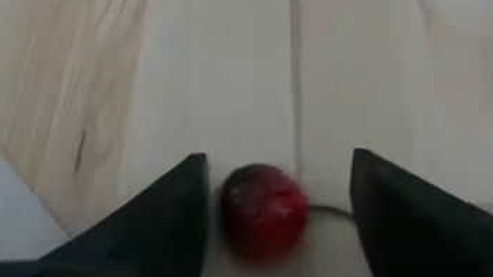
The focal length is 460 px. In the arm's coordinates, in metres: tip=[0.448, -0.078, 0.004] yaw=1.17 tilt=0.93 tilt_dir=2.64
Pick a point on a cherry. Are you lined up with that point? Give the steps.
Cherry: pixel (266, 211)
Spot straight below the gripper: (277, 171)
Offset right in the picture ~ -0.005 m
Offset up in the picture ~ -0.014 m
Picture right, in the arm's axes = (cos(yaw), sin(yaw)) = (cos(1.17), sin(1.17)) = (0.390, 0.921)
Picture up, in the arm's axes = (-sin(yaw), cos(yaw)) = (-0.921, 0.390)
Move = offset right * picture right + offset up * picture up = -0.005 * (0.390, 0.921) + (-0.014) * (-0.921, 0.390) = (0.011, -0.010) m
Target = tip + move = (0.448, -0.078) + (0.011, -0.010) = (0.459, -0.088) m
Distance to move = sqrt(0.011**2 + (-0.010)**2) = 0.015 m
Lined up (within 0.02 m)? 0.015 < 0.02, so yes
